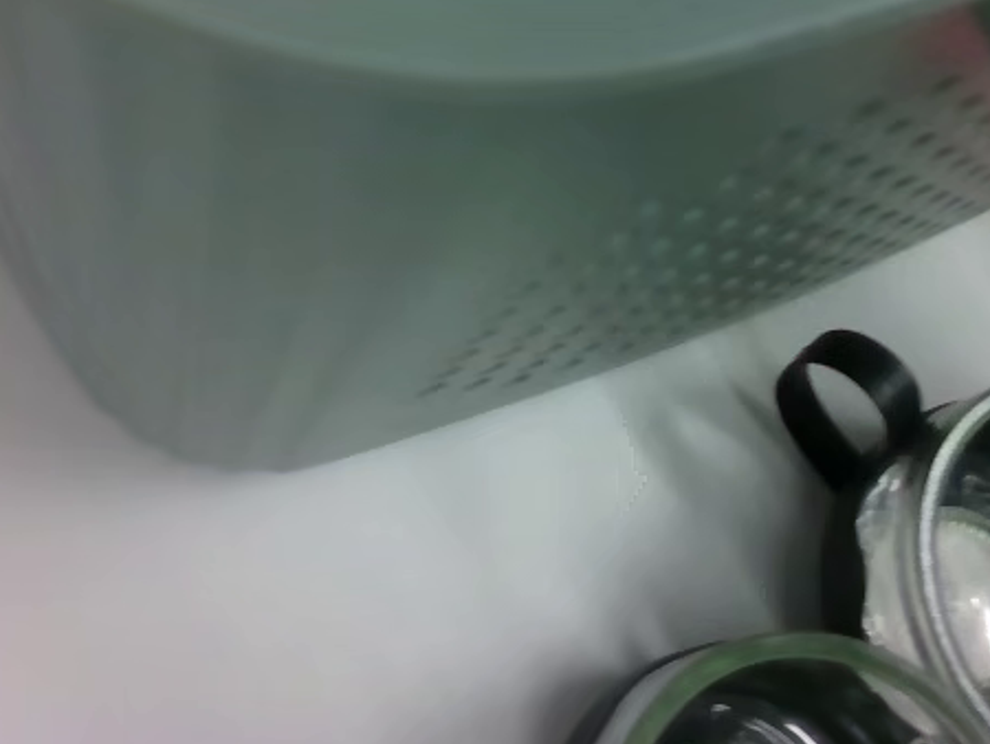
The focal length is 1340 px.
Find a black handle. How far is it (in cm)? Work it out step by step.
Location: (861, 359)
Edge pixels: (807, 349), (890, 457)
Span in pixels = √((890 - 807)² + (457 - 349)²) = 136 px
Real span ≈ 2.6 cm
Distance from the camera = focal length · real span / span in pixels = 1340 · 2.6 / 136 = 25.6 cm
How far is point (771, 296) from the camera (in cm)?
25.6
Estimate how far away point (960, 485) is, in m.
0.277
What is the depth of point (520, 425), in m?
0.266
